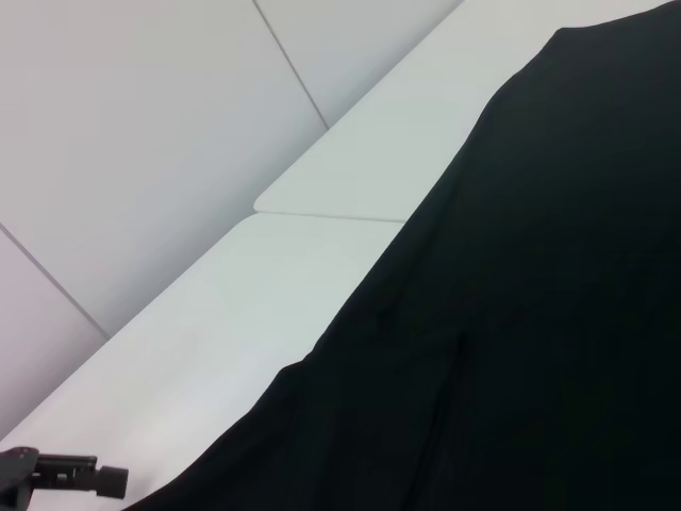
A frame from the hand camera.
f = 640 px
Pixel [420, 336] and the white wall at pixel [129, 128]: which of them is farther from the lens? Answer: The white wall at pixel [129, 128]
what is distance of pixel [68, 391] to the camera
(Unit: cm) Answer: 64.0 centimetres
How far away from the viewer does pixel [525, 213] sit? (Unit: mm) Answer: 476 millimetres
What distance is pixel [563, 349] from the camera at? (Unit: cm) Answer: 35.9 centimetres
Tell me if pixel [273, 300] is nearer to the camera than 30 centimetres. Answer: No
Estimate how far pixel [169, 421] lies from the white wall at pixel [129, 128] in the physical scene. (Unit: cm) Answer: 36.2 centimetres
